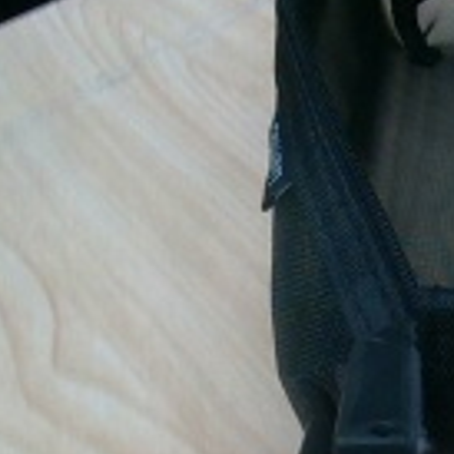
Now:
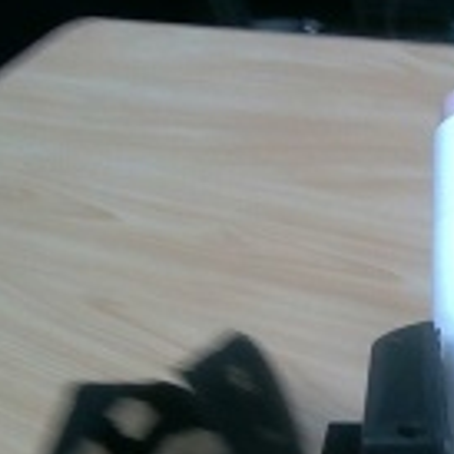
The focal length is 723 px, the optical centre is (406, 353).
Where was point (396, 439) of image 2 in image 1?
on the gripper
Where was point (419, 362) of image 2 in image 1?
on the gripper
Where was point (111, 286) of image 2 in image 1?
out of view
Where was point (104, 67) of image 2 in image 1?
out of view
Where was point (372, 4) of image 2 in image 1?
out of view
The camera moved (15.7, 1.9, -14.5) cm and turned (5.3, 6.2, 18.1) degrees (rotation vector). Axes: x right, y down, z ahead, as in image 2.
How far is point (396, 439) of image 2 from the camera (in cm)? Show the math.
Same point in image 1: it moves with the camera, so can't triangulate
Estimated depth: about 7.6 cm
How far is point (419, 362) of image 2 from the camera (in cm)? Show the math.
Same point in image 1: it moves with the camera, so can't triangulate
Estimated depth: about 9.3 cm
